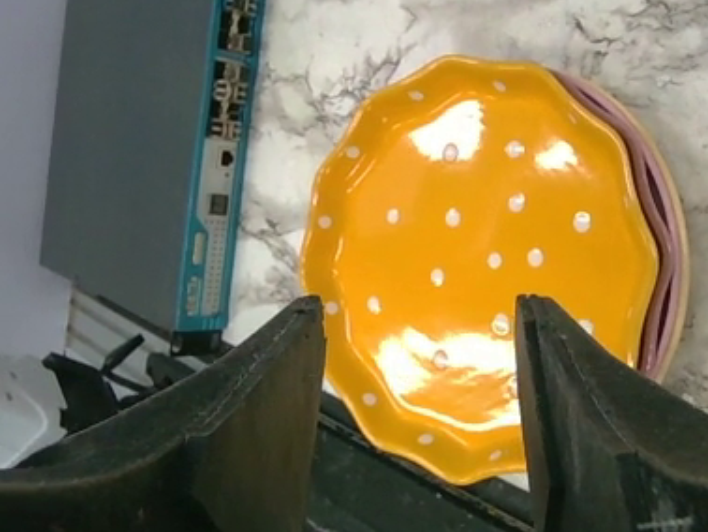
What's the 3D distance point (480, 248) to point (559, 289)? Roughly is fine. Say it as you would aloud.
Five centimetres.
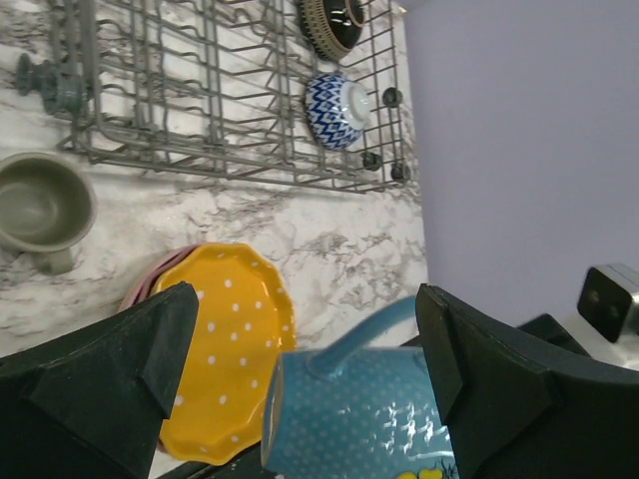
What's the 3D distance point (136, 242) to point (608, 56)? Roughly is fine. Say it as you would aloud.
Eighty-one centimetres.
